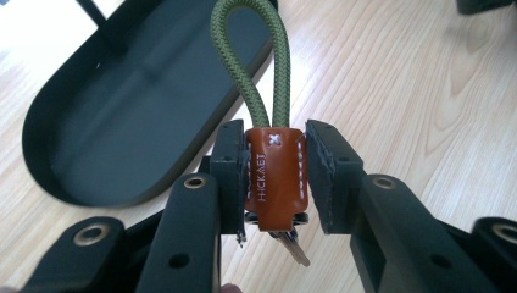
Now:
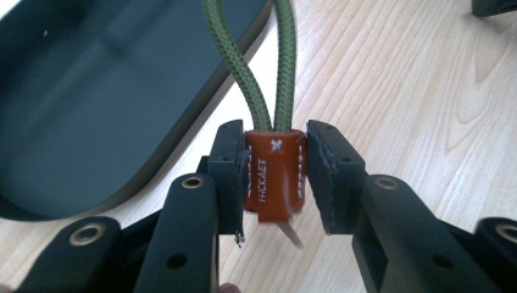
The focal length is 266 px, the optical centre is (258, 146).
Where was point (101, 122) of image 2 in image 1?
[139, 134]
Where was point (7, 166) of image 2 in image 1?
[69, 169]
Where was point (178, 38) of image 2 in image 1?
[200, 66]
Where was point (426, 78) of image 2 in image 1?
[407, 93]
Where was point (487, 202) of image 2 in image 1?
[462, 197]
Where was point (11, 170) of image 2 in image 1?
[72, 172]
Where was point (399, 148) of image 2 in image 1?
[384, 152]
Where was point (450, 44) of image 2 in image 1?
[428, 63]
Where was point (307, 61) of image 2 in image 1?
[305, 82]
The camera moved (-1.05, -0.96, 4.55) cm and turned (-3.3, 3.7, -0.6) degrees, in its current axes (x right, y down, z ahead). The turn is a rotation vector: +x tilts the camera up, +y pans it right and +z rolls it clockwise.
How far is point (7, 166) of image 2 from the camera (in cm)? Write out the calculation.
In image 1: (69, 169)
Lens distortion: small
Without the rotation = (69, 169) rotated by (3.3, -3.7, 0.6) degrees = (42, 152)
Shift in x = 42 - 7 = 35 px
Pixels from centre = 42 - 258 = -216 px
Depth = (focal length × move right - pixels from centre × move ahead) / shift = (266 × (-1.05) - (-216) × 4.55) / 35 = (-279.3 - (-982.8)) / 35 = 703.5 / 35 = 20.1 cm
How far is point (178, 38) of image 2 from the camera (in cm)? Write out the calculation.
In image 1: (200, 66)
Lens distortion: small
Without the rotation = (200, 66) rotated by (3.3, -3.7, 0.6) degrees = (181, 47)
Shift in y = 47 - 38 = 9 px, too small to triangulate
Depth by eye ≈ 22.9 cm
